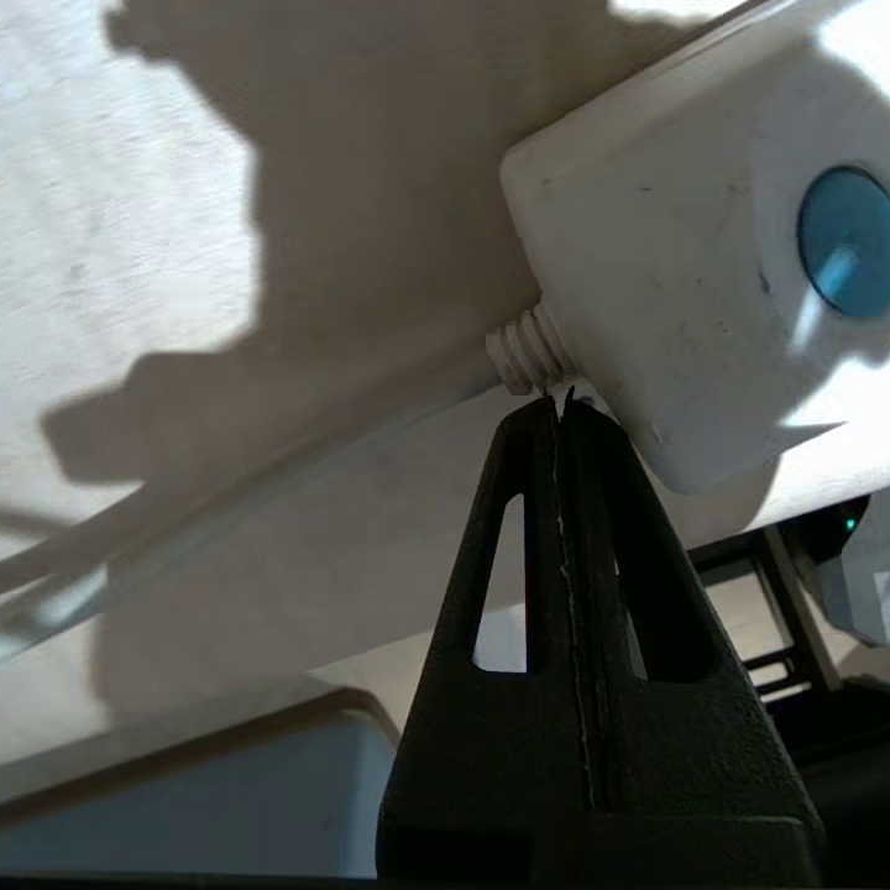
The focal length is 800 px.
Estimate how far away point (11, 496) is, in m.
0.145
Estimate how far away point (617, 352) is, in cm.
11.5
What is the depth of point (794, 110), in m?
0.104
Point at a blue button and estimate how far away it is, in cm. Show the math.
Location: (851, 224)
Edge pixels: (843, 167), (863, 317)
Size in the image = √((863 - 843)² + (317 - 167)²) = 151 px
True size ≈ 2.1 cm
Depth = focal length · true size / size in the image = 800 · 2.1 / 151 = 11.1 cm
